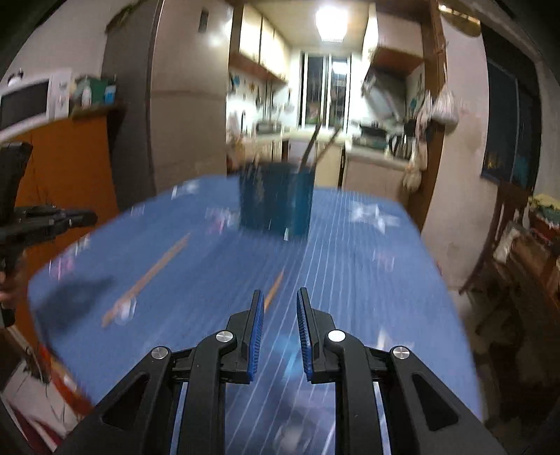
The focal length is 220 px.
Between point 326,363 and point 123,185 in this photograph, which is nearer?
point 326,363

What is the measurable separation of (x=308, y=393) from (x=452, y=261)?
167.5cm

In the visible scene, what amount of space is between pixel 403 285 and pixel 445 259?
140.9 centimetres

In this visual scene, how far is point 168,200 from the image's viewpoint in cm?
60.3

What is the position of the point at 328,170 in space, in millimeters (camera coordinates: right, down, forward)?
(695, -955, 2855)

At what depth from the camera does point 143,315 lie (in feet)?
0.750

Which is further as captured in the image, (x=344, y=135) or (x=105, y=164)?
(x=344, y=135)

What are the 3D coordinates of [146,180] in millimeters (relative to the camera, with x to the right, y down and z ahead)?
(-609, -270, 831)

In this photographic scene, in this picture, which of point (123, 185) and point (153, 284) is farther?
point (123, 185)

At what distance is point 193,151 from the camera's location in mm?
979

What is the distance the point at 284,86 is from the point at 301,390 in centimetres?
367.1

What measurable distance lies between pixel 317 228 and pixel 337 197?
0.250 meters

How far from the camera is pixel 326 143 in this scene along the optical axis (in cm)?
263.7

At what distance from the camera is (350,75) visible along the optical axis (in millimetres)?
2530

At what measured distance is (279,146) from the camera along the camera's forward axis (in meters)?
2.499

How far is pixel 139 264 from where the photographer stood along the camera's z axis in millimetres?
322

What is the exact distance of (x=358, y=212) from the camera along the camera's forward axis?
0.558 metres

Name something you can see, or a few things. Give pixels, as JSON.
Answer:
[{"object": "microwave", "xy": [28, 102]}, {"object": "orange cabinet", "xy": [70, 168]}]
